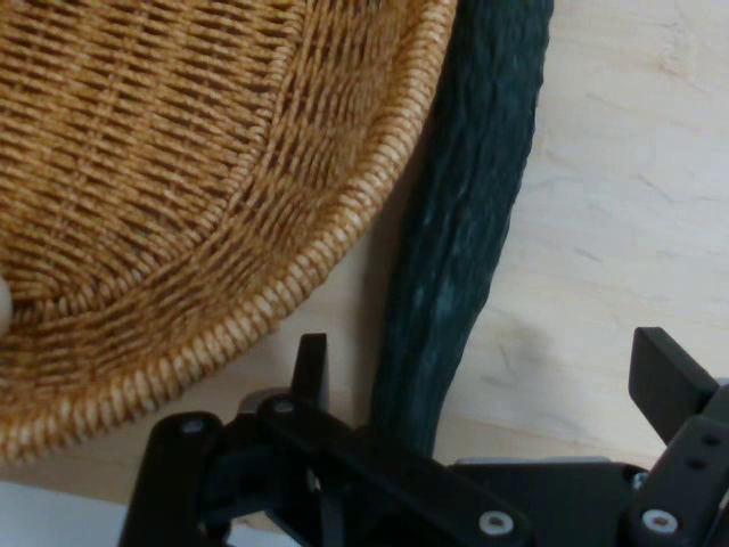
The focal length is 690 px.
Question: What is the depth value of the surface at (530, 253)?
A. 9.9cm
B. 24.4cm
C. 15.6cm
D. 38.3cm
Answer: B. 24.4cm

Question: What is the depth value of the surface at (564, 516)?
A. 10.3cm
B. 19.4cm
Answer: A. 10.3cm

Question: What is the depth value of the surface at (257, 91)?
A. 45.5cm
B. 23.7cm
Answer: B. 23.7cm

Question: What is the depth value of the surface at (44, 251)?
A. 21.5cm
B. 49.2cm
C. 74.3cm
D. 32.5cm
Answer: A. 21.5cm

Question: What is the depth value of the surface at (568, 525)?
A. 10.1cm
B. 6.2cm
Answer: A. 10.1cm

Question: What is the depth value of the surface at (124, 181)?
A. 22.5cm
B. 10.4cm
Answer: A. 22.5cm

